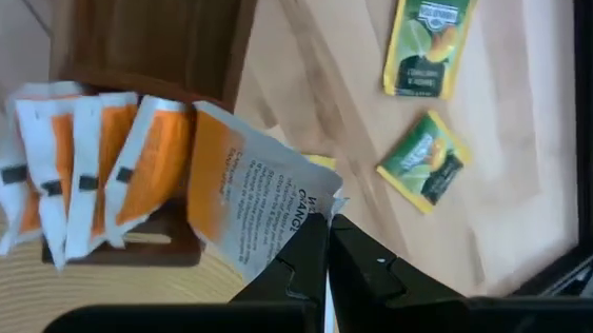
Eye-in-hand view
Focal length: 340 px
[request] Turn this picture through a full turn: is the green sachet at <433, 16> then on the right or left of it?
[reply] Right.
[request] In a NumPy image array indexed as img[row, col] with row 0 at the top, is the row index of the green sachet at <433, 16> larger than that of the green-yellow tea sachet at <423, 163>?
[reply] No.
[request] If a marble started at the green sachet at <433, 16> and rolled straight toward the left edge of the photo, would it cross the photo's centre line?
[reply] Yes.
